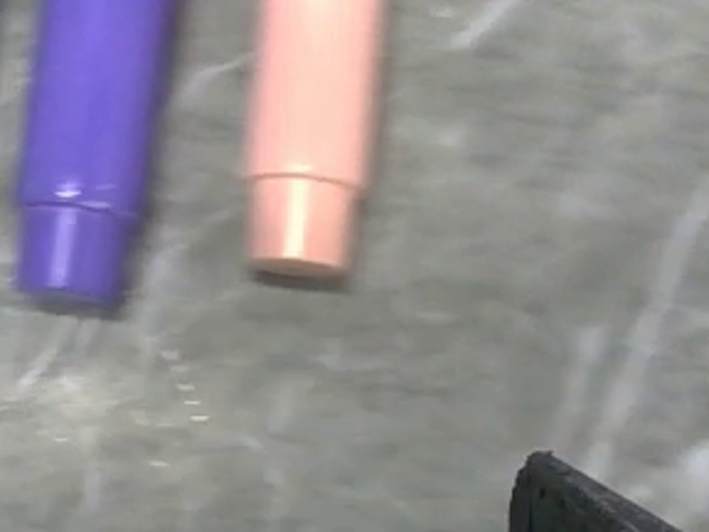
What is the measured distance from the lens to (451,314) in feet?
0.93

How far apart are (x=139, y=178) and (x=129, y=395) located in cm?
5.5

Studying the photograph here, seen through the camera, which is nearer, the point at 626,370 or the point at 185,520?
the point at 185,520

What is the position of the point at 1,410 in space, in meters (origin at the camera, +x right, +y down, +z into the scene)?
(-0.090, 0.037, 0.261)

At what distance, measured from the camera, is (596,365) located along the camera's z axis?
28.6 centimetres

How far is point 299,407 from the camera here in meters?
0.27

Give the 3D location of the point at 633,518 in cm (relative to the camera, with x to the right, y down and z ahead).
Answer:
(3.0, 2.7, 11.6)

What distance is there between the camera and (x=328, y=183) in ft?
0.86

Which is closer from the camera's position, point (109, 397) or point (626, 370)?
point (109, 397)

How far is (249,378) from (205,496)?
32 millimetres

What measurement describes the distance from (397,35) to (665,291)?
0.328ft

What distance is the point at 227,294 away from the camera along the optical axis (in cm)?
27.6

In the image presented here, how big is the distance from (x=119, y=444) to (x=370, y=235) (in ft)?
0.28

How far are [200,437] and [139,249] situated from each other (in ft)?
0.17

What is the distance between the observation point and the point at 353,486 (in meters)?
0.27

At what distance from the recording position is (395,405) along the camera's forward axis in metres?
0.28

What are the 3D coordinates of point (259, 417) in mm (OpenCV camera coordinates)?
(-25, 39, 270)

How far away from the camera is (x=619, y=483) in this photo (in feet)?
0.92

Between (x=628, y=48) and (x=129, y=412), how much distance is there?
17.0cm

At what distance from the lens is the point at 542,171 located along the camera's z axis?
296 millimetres
